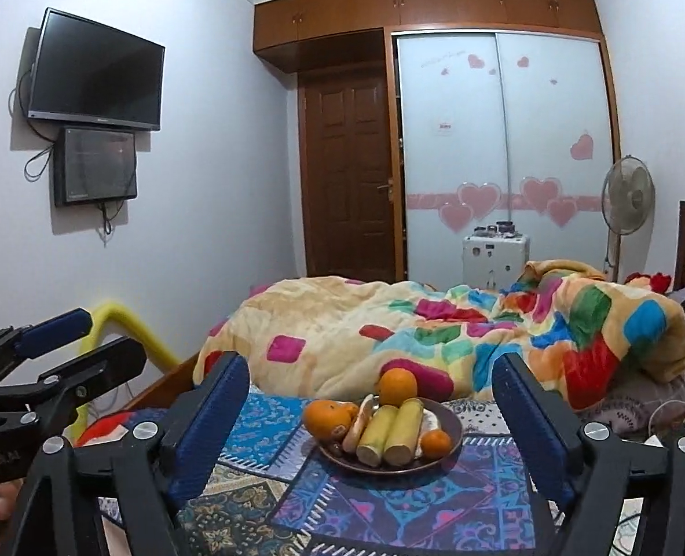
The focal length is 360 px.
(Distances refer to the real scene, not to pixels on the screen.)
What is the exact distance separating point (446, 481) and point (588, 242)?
217.2 centimetres

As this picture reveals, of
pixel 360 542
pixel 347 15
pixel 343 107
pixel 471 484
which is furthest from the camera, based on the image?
pixel 343 107

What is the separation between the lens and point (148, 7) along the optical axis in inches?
47.66

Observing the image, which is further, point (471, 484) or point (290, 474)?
point (290, 474)

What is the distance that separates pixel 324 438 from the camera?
42.7cm

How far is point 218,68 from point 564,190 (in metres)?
2.342

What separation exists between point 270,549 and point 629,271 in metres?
2.305

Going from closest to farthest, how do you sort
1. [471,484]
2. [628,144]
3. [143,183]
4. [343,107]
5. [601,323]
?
[471,484], [601,323], [143,183], [628,144], [343,107]

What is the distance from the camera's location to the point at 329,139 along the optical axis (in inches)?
114.02

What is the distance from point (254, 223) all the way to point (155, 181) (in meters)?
1.016

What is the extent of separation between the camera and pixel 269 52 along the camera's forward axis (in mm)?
2318

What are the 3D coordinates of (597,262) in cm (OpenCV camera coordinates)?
(164.7, -9.0, 190.0)

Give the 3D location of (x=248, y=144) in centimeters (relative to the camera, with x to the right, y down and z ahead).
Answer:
(-68.1, -94.1, 237.8)

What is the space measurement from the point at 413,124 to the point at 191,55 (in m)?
1.461

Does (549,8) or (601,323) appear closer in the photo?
(601,323)

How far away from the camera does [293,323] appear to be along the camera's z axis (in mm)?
963

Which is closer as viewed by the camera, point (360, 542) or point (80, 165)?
point (360, 542)

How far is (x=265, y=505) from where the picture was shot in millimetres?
339

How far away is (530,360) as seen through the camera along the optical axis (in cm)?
69.4

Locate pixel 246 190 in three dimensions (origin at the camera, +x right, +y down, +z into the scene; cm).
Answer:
(-67.3, -60.4, 238.0)

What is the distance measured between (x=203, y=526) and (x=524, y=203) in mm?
2272

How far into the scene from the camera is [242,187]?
2.331 m

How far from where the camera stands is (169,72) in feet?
4.927
